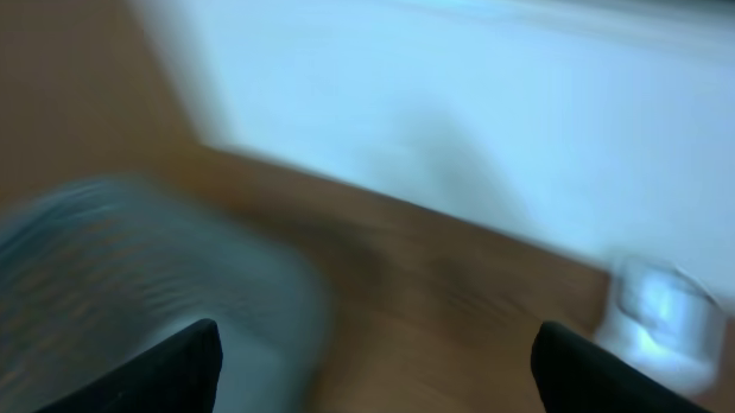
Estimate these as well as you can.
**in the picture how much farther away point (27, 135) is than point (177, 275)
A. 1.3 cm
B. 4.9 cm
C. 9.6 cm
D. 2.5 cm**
C.

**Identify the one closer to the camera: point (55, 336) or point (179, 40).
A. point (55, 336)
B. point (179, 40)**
A.

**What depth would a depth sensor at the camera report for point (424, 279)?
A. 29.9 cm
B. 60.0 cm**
B.

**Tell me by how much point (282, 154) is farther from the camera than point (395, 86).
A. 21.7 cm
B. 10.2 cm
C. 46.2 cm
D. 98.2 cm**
A.

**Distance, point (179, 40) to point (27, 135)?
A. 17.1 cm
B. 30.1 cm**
B.

